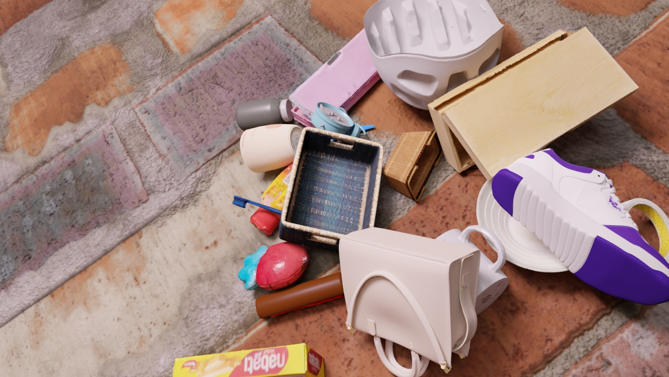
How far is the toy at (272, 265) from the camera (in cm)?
79.0
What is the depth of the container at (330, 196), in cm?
79.4
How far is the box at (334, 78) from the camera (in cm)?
93.9
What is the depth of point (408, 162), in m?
0.78
